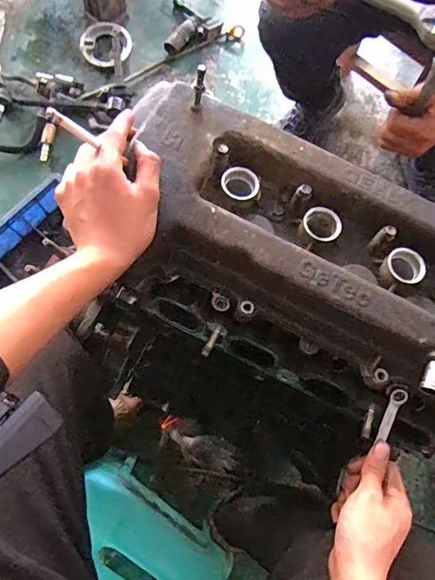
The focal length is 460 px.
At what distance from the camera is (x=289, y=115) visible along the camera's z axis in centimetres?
103.6

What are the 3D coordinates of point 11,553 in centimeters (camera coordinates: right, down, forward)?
(-17.9, 22.9, 40.2)

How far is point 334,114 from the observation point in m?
1.10

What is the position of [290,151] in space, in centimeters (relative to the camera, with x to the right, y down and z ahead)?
(7.0, -13.2, 44.2)

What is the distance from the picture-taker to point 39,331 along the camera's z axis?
326 mm

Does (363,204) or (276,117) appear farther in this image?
(276,117)

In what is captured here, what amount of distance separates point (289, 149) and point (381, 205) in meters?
0.10

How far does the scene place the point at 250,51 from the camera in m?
1.15

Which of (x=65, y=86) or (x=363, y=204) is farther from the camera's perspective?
(x=65, y=86)

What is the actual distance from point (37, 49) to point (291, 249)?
3.374 ft

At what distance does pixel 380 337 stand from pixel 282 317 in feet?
0.30

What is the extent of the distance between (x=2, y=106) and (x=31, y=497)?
0.93 m

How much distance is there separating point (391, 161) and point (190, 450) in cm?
80.2

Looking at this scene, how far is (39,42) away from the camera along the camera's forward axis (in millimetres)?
1137

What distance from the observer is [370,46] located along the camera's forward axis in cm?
112.8

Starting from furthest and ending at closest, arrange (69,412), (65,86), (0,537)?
(65,86) > (69,412) > (0,537)

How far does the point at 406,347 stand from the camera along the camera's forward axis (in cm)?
41.9

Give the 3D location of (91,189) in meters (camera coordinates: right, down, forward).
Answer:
(-0.105, -0.084, 0.385)

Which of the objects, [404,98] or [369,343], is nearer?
[369,343]

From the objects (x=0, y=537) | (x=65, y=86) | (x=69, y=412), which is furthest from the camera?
(x=65, y=86)

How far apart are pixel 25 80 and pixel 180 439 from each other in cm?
89.2

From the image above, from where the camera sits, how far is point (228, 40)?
114.9 cm

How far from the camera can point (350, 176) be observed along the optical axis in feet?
1.45
